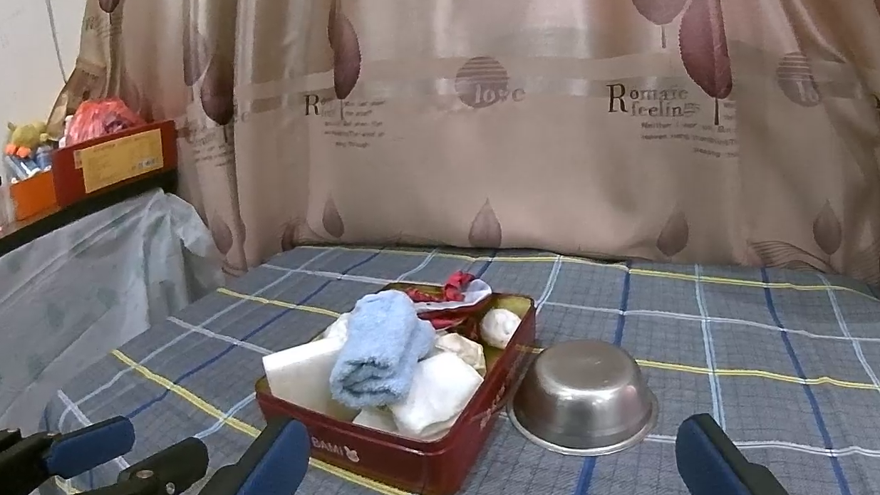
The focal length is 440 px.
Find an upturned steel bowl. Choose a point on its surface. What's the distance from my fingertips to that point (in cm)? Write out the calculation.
Where the fingertips would meet: pixel (498, 410), depth: about 12.9 cm
Upturned steel bowl: pixel (584, 398), depth: about 31.6 cm
Ahead = object depth - fingertip depth = 31.6 - 12.9 = 18.7 cm
Right of the fingertips: about 6.6 cm
Down from the fingertips: about 4.5 cm
Distance = sqrt(ahead^2 + right^2 + down^2) = sqrt(18.7^2 + 6.6^2 + 4.5^2) = 20.3 cm
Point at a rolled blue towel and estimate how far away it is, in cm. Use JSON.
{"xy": [381, 355], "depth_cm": 28.8}
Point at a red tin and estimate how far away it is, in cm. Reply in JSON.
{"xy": [417, 459], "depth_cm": 26.0}
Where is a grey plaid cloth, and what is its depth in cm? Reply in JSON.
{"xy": [816, 448], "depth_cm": 27.2}
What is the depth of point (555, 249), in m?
0.65
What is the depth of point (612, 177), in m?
0.58
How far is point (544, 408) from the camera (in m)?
0.33
